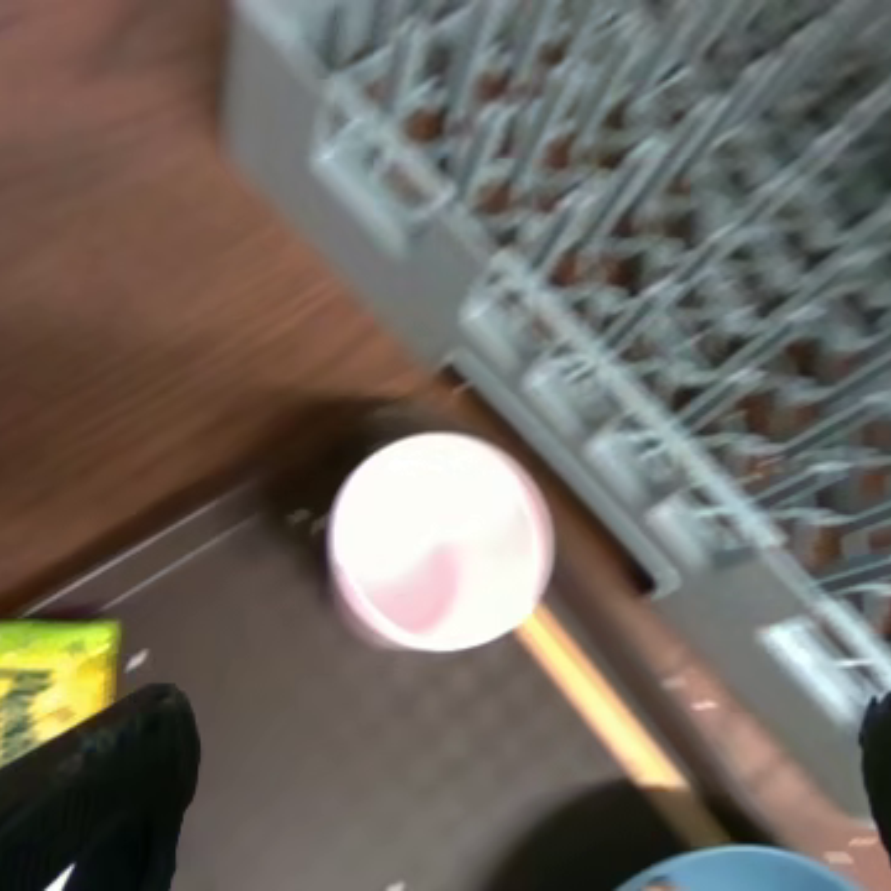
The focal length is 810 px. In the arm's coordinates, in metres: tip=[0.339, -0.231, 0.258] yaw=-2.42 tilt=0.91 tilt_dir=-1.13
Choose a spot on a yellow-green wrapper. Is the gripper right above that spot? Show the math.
Yellow-green wrapper: at (18, 671)
Going straight down, the gripper lands at: (313, 771)
Error right in the picture ≈ -0.108 m
Error up in the picture ≈ 0.030 m
Picture right, in the arm's axes = (cos(yaw), sin(yaw)) = (cos(-2.42), sin(-2.42)) = (-0.751, -0.661)
Picture up, in the arm's axes = (-sin(yaw), cos(yaw)) = (0.661, -0.751)
Move = error right × picture right + error up × picture up = -0.108 × (-0.751, -0.661) + 0.030 × (0.661, -0.751) = (0.101, 0.049) m
New position = tip + move = (0.339, -0.231) + (0.101, 0.049) = (0.440, -0.182) m
Distance to move = √(0.101² + 0.049²) = 0.112 m
Lined up (within 0.02 m)? 0.112 ≥ 0.02, so no
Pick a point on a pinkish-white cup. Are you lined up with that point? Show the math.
Pinkish-white cup: at (441, 530)
Going straight down, the gripper lands at: (313, 771)
Error right in the picture ≈ 0.032 m
Error up in the picture ≈ 0.086 m
Picture right, in the arm's axes = (cos(yaw), sin(yaw)) = (cos(-2.42), sin(-2.42)) = (-0.751, -0.661)
Picture up, in the arm's axes = (-sin(yaw), cos(yaw)) = (0.661, -0.751)
Move = error right × picture right + error up × picture up = 0.032 × (-0.751, -0.661) + 0.086 × (0.661, -0.751) = (0.033, -0.086) m
New position = tip + move = (0.339, -0.231) + (0.033, -0.086) = (0.372, -0.317) m
Distance to move = √(0.033² + (-0.086)²) = 0.092 m
Lined up (within 0.02 m)? 0.092 ≥ 0.02, so no
